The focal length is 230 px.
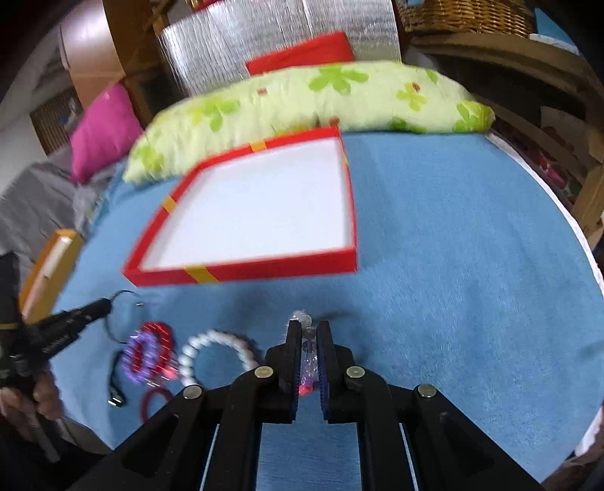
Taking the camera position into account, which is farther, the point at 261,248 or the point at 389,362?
the point at 261,248

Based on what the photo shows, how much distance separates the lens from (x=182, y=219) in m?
0.297

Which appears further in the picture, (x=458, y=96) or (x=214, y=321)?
(x=458, y=96)

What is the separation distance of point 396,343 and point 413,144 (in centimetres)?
31.9

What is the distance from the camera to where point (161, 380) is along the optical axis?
158mm

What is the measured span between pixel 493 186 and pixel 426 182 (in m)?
0.103

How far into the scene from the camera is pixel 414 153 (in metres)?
0.289

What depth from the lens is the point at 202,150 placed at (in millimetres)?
382

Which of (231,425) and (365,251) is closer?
(231,425)

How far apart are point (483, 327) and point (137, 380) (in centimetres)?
29.6

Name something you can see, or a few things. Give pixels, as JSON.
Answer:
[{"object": "clear bead bracelet", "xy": [307, 352]}]

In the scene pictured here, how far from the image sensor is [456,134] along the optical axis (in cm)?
32.0

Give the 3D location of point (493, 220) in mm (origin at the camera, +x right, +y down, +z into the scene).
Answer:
(201, -49, 185)

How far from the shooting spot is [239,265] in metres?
0.184

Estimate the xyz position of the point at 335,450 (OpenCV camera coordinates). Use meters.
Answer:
(0.019, 0.114, 0.110)

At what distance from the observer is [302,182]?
0.276 metres

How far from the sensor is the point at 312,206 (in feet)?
0.799

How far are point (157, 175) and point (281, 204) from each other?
391 mm
